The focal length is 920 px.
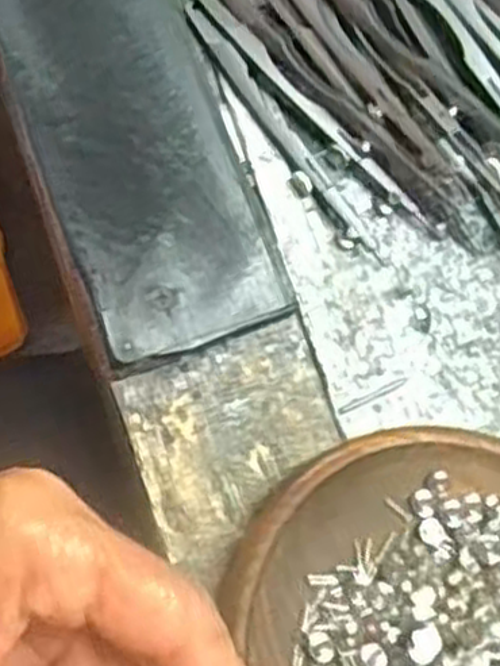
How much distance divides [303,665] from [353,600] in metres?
0.02

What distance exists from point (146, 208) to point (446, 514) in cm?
11.8

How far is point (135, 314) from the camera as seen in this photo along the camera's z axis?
0.875 feet

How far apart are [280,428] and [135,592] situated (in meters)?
0.09

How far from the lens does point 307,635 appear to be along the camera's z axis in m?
0.26

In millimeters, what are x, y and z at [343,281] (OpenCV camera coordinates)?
(28, -17, 294)

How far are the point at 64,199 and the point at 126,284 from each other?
0.03m

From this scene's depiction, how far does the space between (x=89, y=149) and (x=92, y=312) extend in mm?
51

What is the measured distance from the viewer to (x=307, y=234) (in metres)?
0.29

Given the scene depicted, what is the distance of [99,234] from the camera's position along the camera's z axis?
27.1 centimetres

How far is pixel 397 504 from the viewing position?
0.27 metres

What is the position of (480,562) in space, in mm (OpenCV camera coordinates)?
(60, 59, 271)

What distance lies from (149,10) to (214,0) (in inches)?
0.94

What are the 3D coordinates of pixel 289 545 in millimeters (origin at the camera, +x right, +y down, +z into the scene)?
(9, 54, 261)

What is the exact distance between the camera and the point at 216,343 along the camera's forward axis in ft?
0.92

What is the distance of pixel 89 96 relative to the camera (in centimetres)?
27.9

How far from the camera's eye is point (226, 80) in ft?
0.98

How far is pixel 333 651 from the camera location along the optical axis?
0.859 ft
